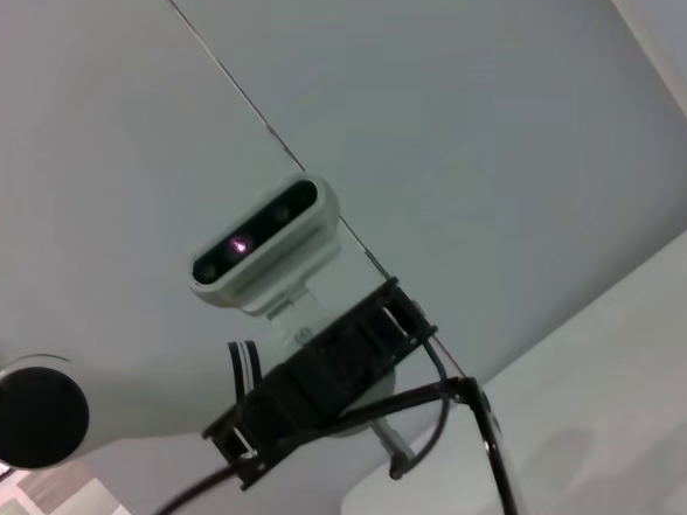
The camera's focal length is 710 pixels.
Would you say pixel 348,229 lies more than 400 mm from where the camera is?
Yes.
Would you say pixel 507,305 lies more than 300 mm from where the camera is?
Yes.
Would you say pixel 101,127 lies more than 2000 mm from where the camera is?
No.
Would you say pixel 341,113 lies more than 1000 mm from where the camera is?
No.
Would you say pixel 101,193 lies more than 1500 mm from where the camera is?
No.
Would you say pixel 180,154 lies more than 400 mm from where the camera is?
Yes.
